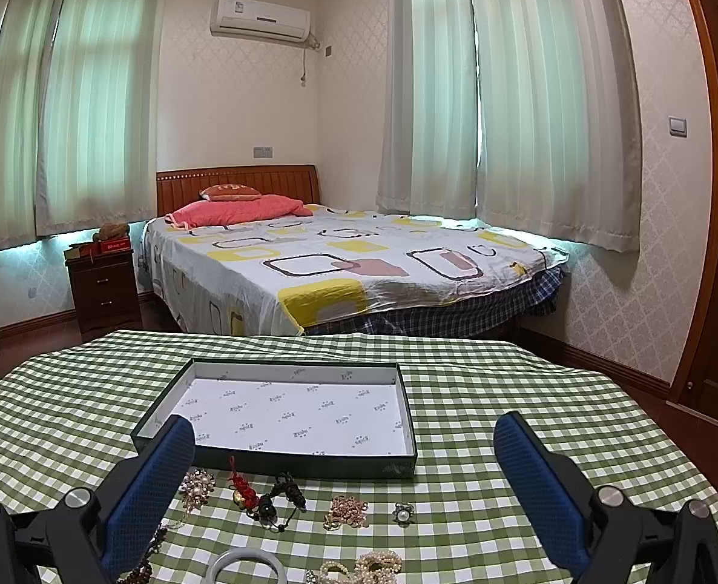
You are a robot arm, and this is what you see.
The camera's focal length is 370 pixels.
- Roughly how far is the spot at pixel (x=318, y=19) from the spot at pixel (x=469, y=537) in the actual scene?
- 369 cm.
- Distance from camera: which is greater, the spot at pixel (x=318, y=19) or the spot at pixel (x=238, y=240)?
- The spot at pixel (x=318, y=19).
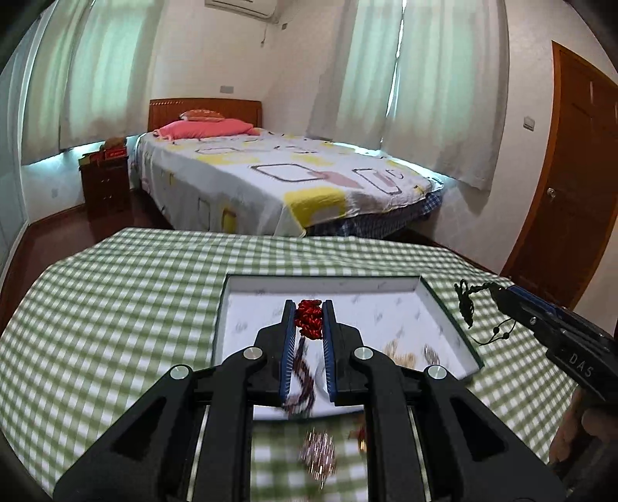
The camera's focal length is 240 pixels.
- Roughly how far is the spot at pixel (x=337, y=309) from the spot at pixel (x=238, y=88) in the actual scene?
- 282 cm.
- Distance from camera: which is greater, the spot at pixel (x=477, y=223) or the spot at pixel (x=337, y=309)?
- The spot at pixel (x=477, y=223).
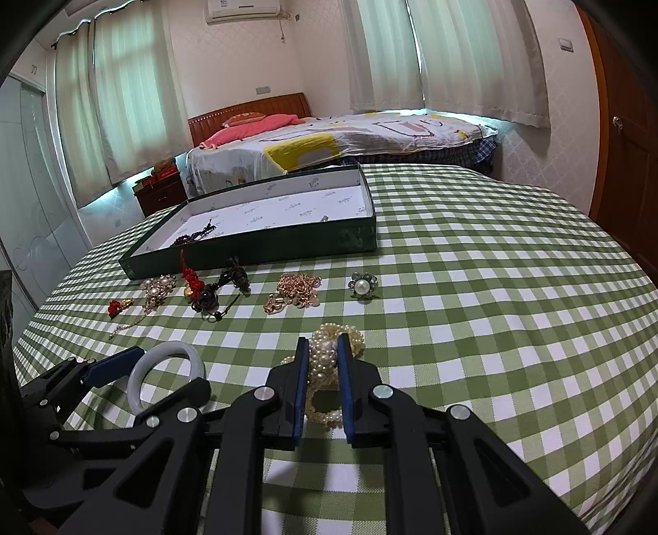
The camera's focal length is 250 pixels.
- Roughly how far is the spot at pixel (x=469, y=102) from the spot at pixel (x=448, y=189) in the actual scene?
- 137 cm.
- Distance from camera: which is greater, the spot at pixel (x=213, y=130) or the spot at pixel (x=469, y=102)?
- The spot at pixel (x=213, y=130).
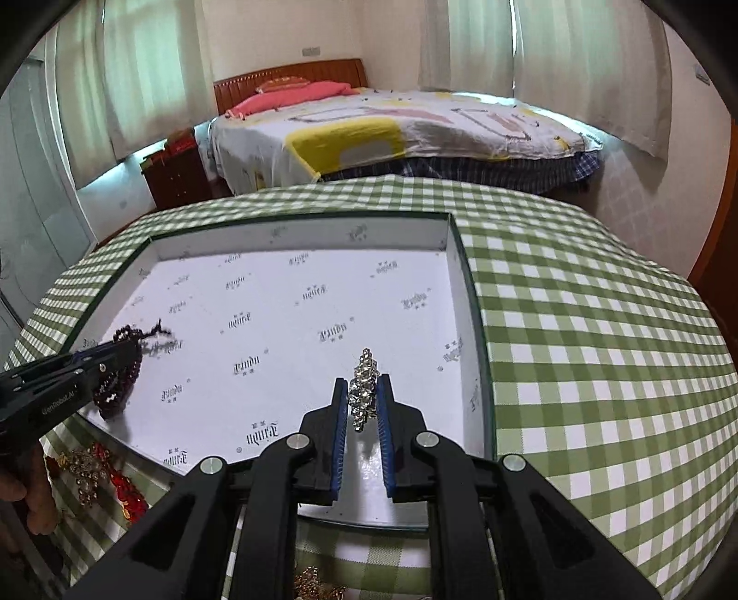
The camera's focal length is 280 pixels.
- Roughly how far is the spot at pixel (x=438, y=230) from the spot at pixel (x=206, y=525) in the actual scene?
- 23 cm.
- Distance from camera: which is greater, the spot at pixel (x=438, y=230) or the spot at pixel (x=560, y=453)?
- The spot at pixel (x=438, y=230).
